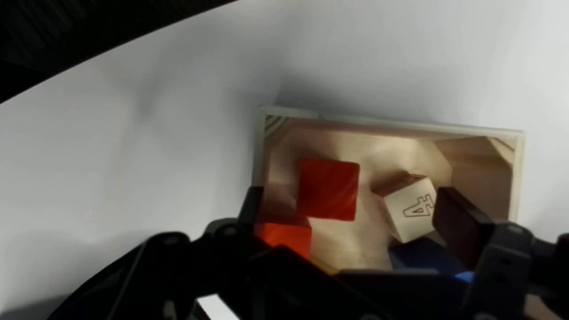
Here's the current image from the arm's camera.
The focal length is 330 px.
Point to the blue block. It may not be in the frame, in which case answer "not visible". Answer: (424,254)
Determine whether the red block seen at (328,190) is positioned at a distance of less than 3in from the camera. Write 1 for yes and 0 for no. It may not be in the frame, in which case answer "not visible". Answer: 0
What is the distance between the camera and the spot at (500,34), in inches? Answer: The spot at (500,34) sits about 8.8in away.
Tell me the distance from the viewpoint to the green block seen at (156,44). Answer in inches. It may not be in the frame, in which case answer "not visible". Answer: not visible
